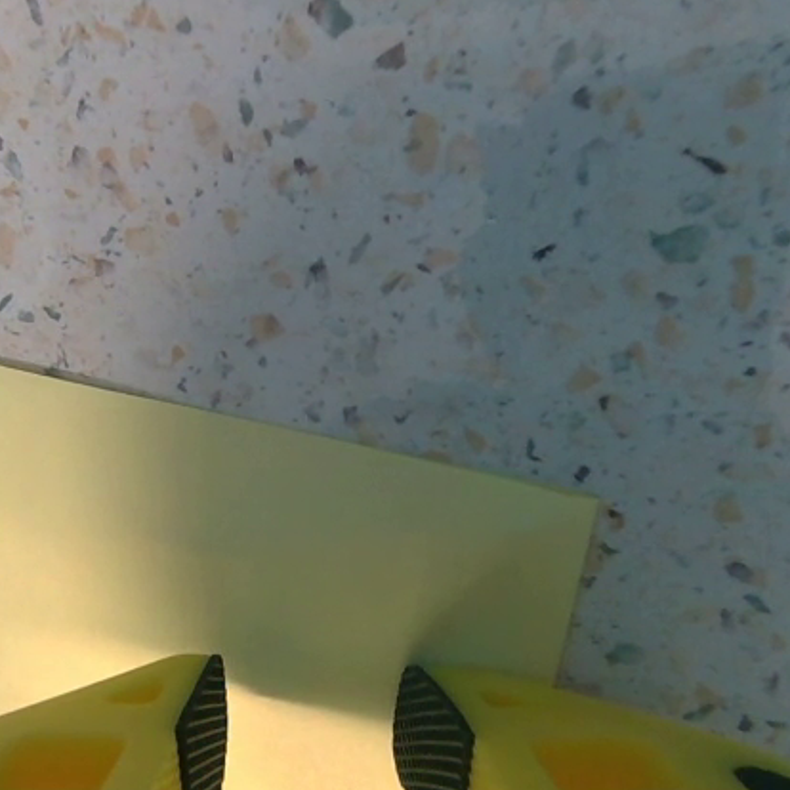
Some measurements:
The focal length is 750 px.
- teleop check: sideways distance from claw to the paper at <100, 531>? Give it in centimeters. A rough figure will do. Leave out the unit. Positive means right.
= -3
